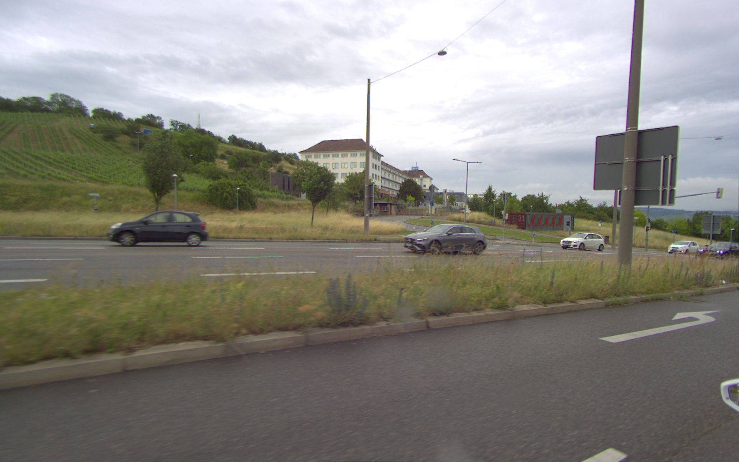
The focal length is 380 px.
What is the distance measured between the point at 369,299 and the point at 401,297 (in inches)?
35.2

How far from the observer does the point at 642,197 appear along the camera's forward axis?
12102 mm

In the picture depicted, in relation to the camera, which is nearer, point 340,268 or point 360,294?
point 360,294

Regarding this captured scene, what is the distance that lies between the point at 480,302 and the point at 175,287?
17.8 ft

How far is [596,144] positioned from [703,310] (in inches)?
272

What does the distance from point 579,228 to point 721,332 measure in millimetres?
65289

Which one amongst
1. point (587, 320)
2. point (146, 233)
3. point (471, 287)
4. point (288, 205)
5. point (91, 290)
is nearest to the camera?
point (91, 290)

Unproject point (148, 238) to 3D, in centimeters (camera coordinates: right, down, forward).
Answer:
(-927, 21, 1572)

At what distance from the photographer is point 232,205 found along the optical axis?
55916 mm

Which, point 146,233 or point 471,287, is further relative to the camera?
point 146,233

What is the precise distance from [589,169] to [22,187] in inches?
2240

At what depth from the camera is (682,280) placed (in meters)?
11.3

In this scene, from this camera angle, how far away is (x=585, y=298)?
828 centimetres

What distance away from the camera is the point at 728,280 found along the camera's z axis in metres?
12.0

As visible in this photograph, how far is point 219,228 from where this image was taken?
17.0 m

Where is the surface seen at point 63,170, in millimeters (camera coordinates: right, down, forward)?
(-50808, -9965, 62317)

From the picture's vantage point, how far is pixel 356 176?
78926 mm

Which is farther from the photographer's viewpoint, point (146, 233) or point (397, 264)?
point (146, 233)

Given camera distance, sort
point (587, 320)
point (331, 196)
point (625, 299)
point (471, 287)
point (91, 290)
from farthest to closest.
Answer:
point (331, 196), point (625, 299), point (471, 287), point (587, 320), point (91, 290)

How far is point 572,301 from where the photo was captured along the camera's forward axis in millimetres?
7881

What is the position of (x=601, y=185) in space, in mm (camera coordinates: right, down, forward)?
(7889, -1603, 13028)

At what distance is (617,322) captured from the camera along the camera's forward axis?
260 inches

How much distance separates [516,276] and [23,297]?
8976mm
